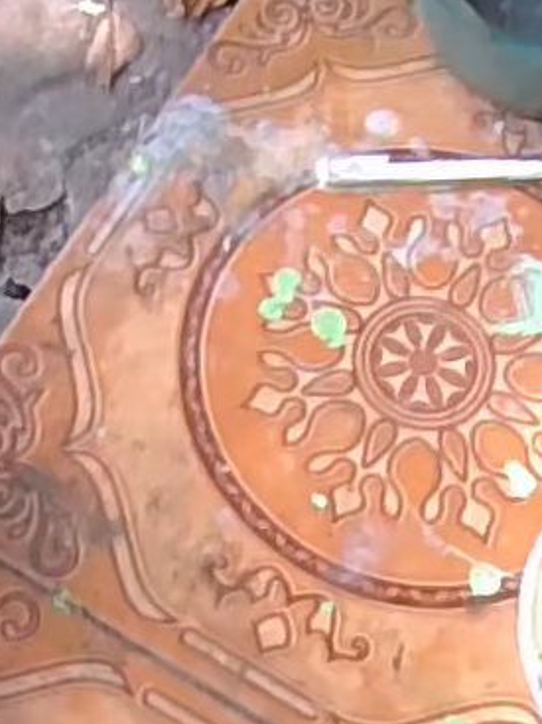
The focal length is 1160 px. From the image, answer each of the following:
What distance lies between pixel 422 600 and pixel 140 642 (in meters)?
0.14

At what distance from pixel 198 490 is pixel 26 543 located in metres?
0.09

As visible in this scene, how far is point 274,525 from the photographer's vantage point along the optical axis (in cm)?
57.8

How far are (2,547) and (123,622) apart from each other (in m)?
0.07

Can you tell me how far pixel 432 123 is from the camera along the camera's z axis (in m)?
0.67

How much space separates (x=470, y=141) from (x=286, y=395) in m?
0.19

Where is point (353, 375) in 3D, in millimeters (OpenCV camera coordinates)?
(43, 7, 609)

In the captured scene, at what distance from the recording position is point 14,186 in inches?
26.50

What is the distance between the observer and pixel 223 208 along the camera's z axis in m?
0.64

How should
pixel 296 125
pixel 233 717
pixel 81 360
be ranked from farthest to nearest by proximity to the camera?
pixel 296 125 > pixel 81 360 > pixel 233 717

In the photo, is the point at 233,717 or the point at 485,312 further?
the point at 485,312

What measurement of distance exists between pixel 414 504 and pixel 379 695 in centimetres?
9.6

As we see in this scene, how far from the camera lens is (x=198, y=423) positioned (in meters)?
0.59

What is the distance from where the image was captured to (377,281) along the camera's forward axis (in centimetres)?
62.9

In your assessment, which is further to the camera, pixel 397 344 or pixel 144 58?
pixel 144 58

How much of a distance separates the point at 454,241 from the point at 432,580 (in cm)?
18.8

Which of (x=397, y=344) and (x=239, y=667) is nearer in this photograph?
(x=239, y=667)

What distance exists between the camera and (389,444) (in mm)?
596

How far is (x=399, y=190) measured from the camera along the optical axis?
651 mm

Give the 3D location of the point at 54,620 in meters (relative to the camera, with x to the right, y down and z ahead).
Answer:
(-0.105, 0.125, 0.554)

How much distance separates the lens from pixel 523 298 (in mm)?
631

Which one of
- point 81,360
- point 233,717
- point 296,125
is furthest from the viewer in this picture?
point 296,125

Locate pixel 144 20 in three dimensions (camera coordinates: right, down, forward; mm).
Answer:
(-77, -207, 706)
